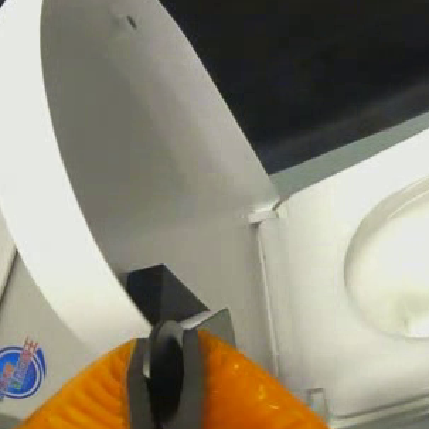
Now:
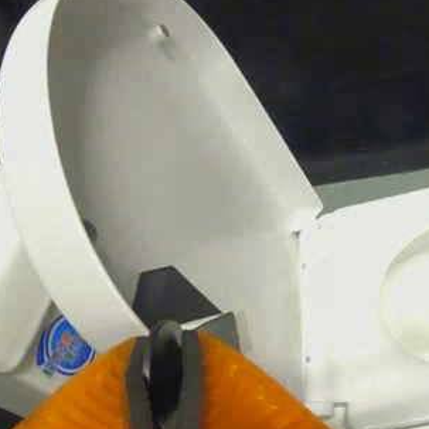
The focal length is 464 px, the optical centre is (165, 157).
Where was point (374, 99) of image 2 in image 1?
[336, 68]
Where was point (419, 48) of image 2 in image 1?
[363, 8]
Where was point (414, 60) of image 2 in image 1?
[361, 20]
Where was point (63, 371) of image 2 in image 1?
[12, 396]
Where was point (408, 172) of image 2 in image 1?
[395, 129]
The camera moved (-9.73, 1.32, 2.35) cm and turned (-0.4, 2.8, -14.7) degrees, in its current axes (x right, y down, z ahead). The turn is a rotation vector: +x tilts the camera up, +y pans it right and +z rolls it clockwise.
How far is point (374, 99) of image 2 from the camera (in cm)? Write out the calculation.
In image 1: (336, 68)
Lens distortion: too large to triangulate
Depth by eye: about 103.7 cm
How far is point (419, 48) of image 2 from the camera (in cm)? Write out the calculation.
In image 1: (363, 8)
Lens distortion: too large to triangulate
Depth by eye: about 91.2 cm
